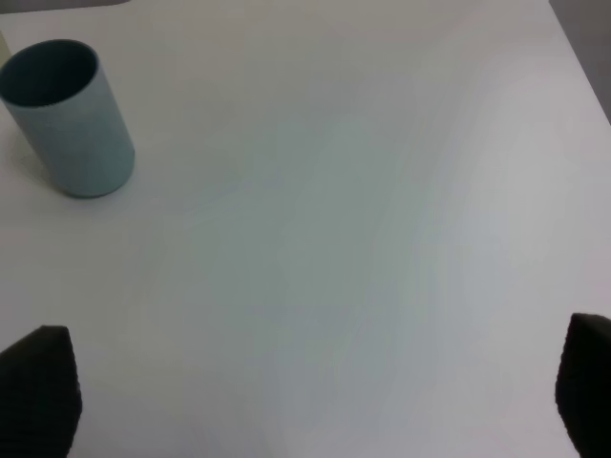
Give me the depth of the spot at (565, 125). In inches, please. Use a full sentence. The depth of the spot at (565, 125) is 18.4in.
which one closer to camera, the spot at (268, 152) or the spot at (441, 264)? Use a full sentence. Between the spot at (268, 152) and the spot at (441, 264), the lens is nearest to the spot at (441, 264).
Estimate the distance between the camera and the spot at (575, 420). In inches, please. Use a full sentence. From the viewpoint of this photo, the spot at (575, 420) is 4.6in away.
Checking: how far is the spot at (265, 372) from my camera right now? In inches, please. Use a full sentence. From the viewpoint of this photo, the spot at (265, 372) is 13.9in away.
